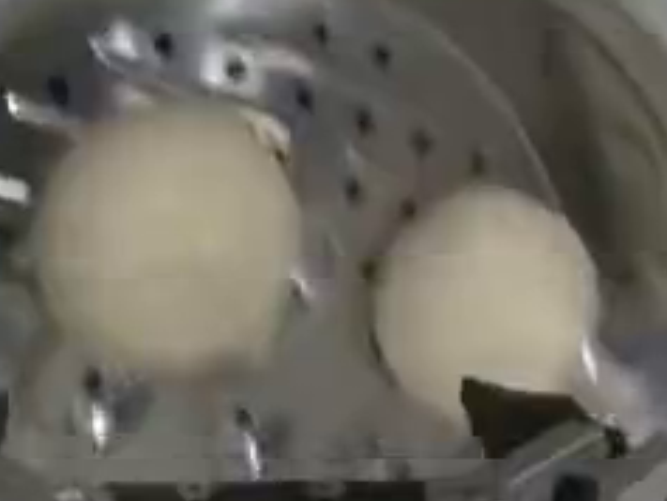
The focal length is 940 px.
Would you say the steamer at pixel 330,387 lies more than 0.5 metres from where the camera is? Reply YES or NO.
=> NO
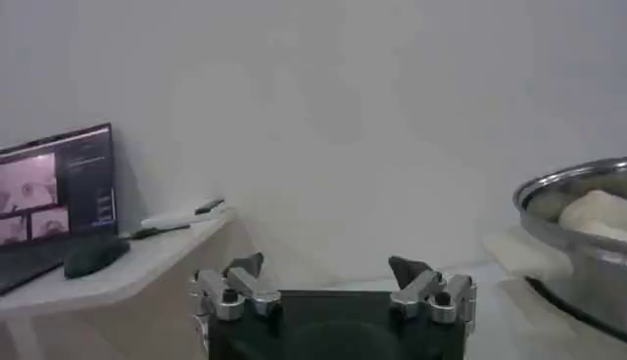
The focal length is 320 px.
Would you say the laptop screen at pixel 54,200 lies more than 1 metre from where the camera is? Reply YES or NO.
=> NO
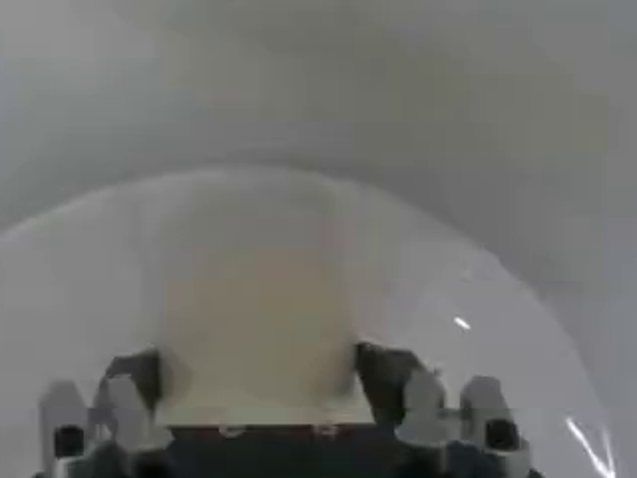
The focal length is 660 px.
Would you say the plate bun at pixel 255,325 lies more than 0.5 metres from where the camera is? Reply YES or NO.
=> NO
